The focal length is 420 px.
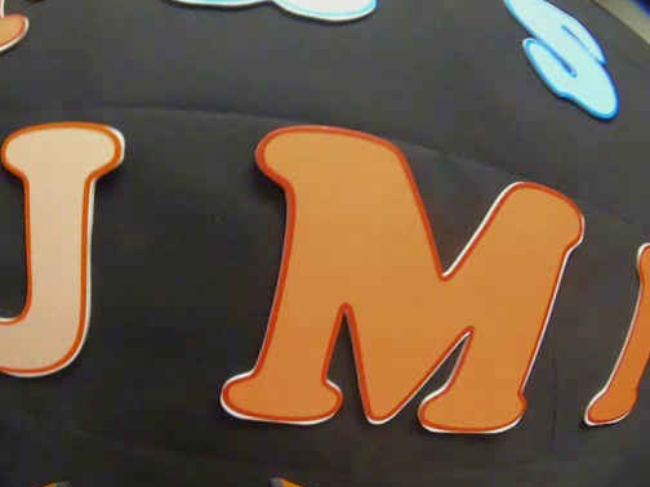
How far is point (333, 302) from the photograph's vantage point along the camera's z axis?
0.364m

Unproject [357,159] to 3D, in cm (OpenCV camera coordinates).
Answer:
(3.3, -8.4, 35.9)

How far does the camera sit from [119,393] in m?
0.352

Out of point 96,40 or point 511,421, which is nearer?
point 96,40

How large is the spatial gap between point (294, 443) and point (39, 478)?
34.4 centimetres

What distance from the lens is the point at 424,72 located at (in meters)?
0.375

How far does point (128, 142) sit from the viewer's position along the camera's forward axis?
33.5 centimetres

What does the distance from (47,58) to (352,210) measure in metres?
0.345

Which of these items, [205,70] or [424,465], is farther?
[424,465]

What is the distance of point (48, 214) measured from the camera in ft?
1.075

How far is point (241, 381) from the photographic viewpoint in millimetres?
360

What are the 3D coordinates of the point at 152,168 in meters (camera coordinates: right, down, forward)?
(-0.146, -0.081, 0.339)

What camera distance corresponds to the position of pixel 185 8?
0.338 m

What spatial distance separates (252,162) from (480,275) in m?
0.239

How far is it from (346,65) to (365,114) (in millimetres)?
58

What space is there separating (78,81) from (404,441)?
20.73 inches

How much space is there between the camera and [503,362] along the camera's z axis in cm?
39.2

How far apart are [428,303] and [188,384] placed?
247 mm

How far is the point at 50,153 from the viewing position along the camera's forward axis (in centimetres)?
32.2

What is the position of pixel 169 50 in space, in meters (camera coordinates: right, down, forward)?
(-0.123, -0.215, 0.337)

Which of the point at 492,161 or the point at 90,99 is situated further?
the point at 492,161
